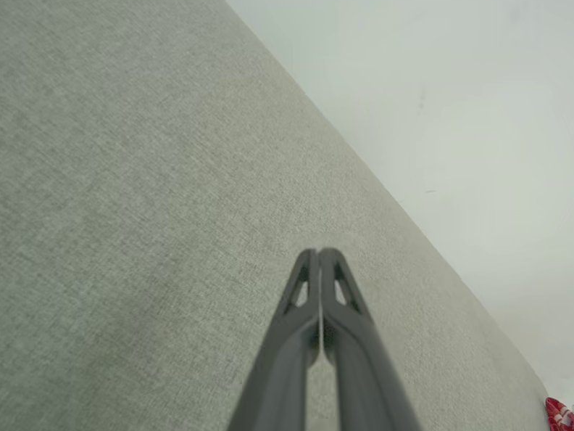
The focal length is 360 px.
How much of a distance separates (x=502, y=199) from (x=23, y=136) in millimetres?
684

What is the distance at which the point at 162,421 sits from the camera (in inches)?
5.14

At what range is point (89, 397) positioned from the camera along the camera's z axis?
0.12 metres

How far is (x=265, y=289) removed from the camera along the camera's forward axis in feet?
0.61

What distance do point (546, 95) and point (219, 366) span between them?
59.5 cm

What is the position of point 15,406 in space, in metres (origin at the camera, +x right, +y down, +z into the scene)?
(-0.080, 0.056, 0.107)

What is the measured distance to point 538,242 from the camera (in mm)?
658

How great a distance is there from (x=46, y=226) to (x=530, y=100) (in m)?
0.62

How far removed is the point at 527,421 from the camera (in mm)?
404

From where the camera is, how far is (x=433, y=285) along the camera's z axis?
0.35m

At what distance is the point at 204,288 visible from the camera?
16.3 cm

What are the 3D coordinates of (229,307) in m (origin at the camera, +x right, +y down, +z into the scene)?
(-0.027, 0.042, 0.167)

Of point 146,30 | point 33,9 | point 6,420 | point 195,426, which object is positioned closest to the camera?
point 6,420

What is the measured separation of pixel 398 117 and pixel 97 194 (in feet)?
1.68

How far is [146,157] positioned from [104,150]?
0.061 ft

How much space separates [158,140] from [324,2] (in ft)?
1.38

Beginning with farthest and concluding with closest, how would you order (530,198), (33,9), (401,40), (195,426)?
(530,198) → (401,40) → (33,9) → (195,426)

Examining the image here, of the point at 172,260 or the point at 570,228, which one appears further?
the point at 570,228

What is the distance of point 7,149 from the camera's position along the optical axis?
0.436ft

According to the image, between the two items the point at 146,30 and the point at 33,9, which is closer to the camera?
the point at 33,9

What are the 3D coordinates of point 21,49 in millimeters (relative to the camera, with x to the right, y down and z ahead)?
(-115, -72, 154)

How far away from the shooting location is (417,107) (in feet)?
1.80

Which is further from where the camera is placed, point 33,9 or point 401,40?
point 401,40
